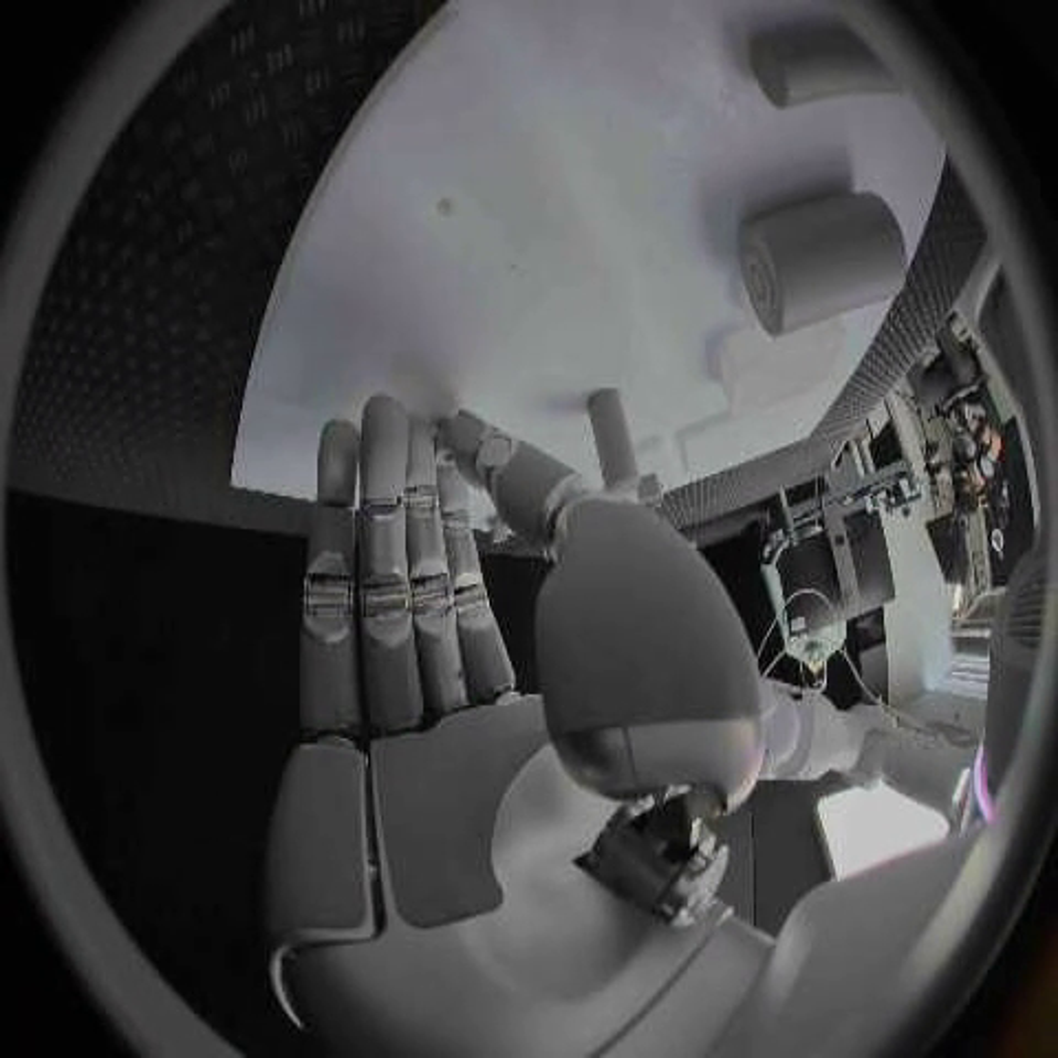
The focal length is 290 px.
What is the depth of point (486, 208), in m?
0.060
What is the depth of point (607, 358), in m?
0.122
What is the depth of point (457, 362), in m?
0.109
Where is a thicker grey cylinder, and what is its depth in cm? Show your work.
Pixel: (616, 450)
Opposite edges: (602, 389), (622, 484)
Size in the image = sqrt((622 - 602)^2 + (484 - 389)^2) = 97 px
Real size: about 3.8 cm
Depth = focal length * real size / size in the image = 290 * 3.8 / 97 = 11.4 cm
